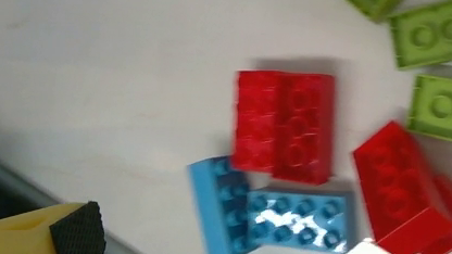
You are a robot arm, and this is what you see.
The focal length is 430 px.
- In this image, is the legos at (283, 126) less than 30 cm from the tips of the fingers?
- yes
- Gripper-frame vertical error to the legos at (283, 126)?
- down by 7.2 cm
